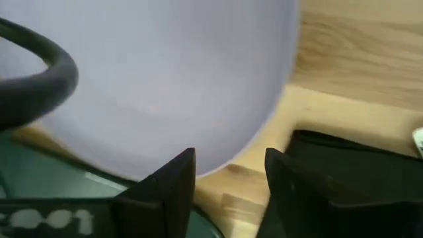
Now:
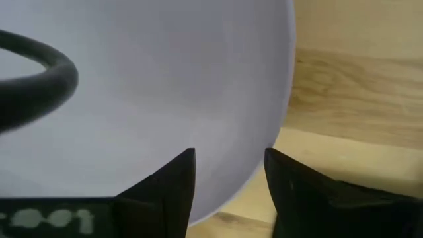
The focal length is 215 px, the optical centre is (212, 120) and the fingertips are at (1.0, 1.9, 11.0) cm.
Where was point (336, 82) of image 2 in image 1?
[337, 44]
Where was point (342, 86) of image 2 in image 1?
[342, 48]
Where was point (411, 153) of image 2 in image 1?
[400, 112]
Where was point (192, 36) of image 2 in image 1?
out of view
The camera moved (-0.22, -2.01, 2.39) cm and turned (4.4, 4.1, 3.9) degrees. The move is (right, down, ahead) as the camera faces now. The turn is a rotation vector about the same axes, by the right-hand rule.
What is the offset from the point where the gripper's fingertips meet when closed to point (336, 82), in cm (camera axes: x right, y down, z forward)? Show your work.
In image 1: (337, 44)
Lens distortion: small
Without the rotation = (337, 44) rotated by (-4.4, -4.1, -3.9) degrees = (310, 57)
Disparity in x = 310 - 336 = -26 px
Pixels from centre = 310 - 212 = 98 px
Depth = (focal length * move right - pixels from centre * move ahead) / disparity = (215 * (-0.22) - 98 * 2.39) / (-26) = (-47.3 - 234.22) / (-26) = -281.52 / (-26) = 10.8 cm
Right of the camera = (x - centre x) * depth / focal length = (336 - 212) * 10.8 / 215 = 6.2 cm
Down from the camera = (y - centre y) * depth / focal length = (82 - 120) * 10.8 / 215 = -1.9 cm
From the fingertips = (right, down, depth) - fingertips = (6.2, -1.9, 10.8) - (1.0, 1.9, 11.0) = (5.2, -3.8, -0.2) cm
Between the fingers? no
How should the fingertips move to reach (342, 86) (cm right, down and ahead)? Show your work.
In image 1: (342, 48)
Lens distortion: small
Without the rotation = (342, 48) rotated by (-4.4, -4.1, -3.9) degrees = (315, 61)
Disparity in x = 315 - 342 = -27 px
Pixels from centre = 315 - 212 = 103 px
Depth = (focal length * move right - pixels from centre * move ahead) / disparity = (215 * (-0.22) - 103 * 2.39) / (-27) = (-47.3 - 246.17) / (-27) = -293.47 / (-27) = 10.9 cm
Right of the camera = (x - centre x) * depth / focal length = (342 - 212) * 10.9 / 215 = 6.6 cm
Down from the camera = (y - centre y) * depth / focal length = (86 - 120) * 10.9 / 215 = -1.7 cm
From the fingertips = (right, down, depth) - fingertips = (6.6, -1.7, 10.9) - (1.0, 1.9, 11.0) = (5.6, -3.6, -0.1) cm
Between the fingers? no
